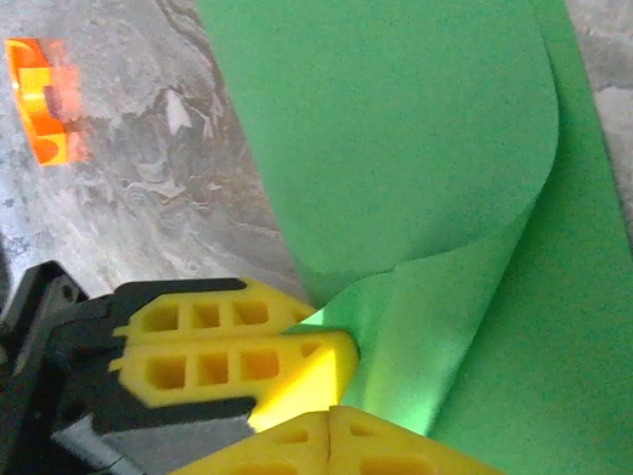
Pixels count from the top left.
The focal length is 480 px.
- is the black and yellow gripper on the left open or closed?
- closed, pinching something
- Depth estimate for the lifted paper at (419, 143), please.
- 107 mm.
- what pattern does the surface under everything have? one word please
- marbled
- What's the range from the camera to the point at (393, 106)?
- 110 mm.
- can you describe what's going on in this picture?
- a black gripper with yellow fingers is holding the edge of a green sheet and folding part of it over. the sheet lies on a grey marbled surface, with a small orange object off to the left. another pair of yellow fingertips pokes in at the bottom.
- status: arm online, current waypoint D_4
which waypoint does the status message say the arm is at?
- the arm is at waypoint D_4.
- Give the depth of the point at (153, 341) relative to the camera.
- 128 mm.
